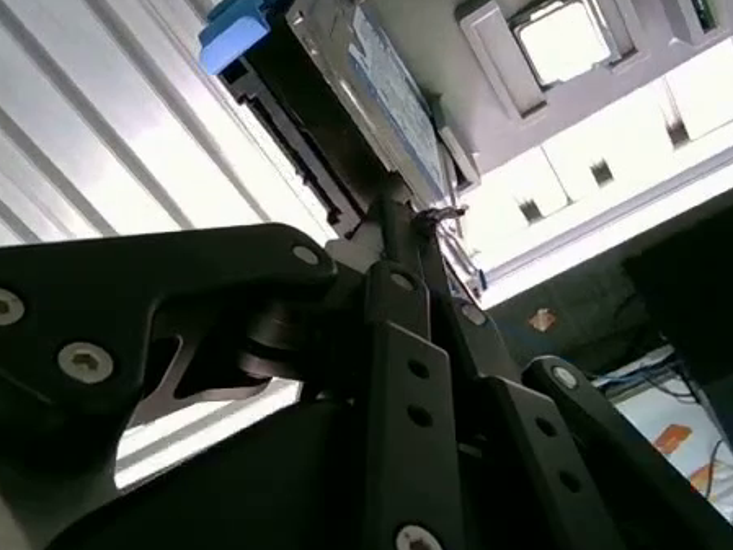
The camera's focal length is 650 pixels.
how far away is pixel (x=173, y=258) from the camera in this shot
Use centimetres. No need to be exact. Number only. 9
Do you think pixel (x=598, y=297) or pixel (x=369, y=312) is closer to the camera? pixel (x=369, y=312)
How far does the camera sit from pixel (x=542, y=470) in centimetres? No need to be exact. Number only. 8
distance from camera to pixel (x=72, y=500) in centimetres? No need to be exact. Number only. 7
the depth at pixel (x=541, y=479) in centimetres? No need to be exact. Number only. 8
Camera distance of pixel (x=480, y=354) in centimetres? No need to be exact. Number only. 11
